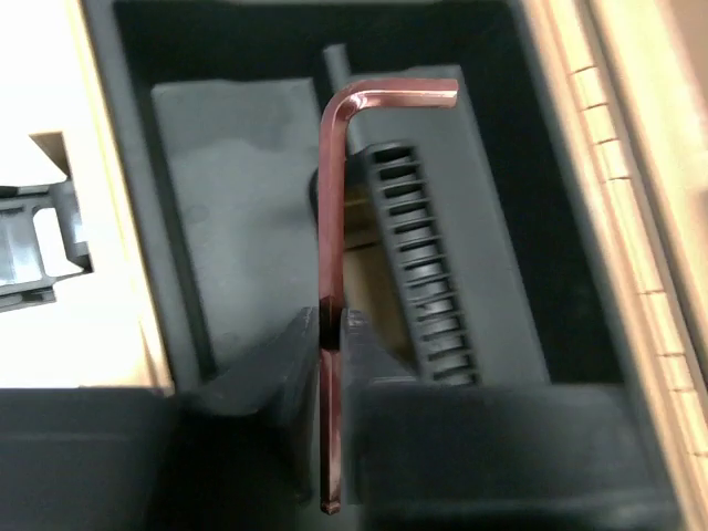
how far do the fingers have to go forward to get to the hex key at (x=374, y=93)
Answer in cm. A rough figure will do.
3 cm
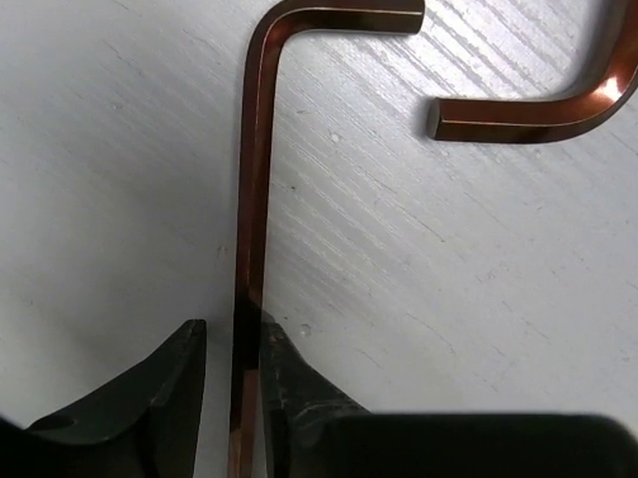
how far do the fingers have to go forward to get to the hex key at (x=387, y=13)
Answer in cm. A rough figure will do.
4 cm
